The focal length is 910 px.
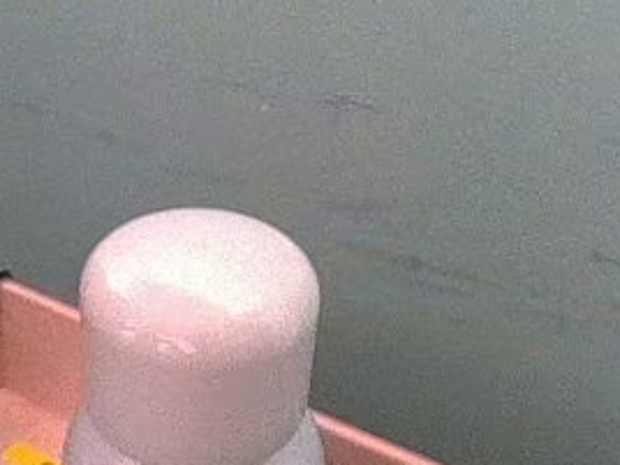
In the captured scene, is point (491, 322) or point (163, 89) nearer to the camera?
point (491, 322)

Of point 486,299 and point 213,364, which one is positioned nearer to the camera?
point 213,364

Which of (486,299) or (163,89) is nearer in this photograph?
(486,299)

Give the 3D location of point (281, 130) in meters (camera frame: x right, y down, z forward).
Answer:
(-0.013, -0.043, 0.389)

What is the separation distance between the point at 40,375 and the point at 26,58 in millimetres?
166

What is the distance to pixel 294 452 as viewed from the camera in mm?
138

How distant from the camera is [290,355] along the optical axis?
12.3 centimetres

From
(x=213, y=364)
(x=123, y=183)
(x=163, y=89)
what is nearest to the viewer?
(x=213, y=364)

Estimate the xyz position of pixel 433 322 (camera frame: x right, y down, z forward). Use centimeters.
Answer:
(4.8, 3.6, 38.5)

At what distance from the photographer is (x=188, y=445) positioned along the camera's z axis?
0.123 m

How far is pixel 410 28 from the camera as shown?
347mm

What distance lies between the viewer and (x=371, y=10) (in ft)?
1.153

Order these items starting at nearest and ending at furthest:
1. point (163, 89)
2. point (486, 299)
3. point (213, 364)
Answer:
1. point (213, 364)
2. point (486, 299)
3. point (163, 89)

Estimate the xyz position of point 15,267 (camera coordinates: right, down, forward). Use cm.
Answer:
(-16.9, 2.0, 50.4)

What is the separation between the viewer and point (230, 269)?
0.404 feet

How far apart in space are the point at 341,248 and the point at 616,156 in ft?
0.377

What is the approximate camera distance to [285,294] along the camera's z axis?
0.122 metres

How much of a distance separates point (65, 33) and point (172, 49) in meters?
0.064

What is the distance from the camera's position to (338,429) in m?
0.315

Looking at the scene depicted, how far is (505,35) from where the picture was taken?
332 mm

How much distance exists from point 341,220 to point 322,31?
7.9cm

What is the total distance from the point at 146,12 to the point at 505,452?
24.0 cm

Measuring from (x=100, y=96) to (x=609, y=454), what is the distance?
266mm
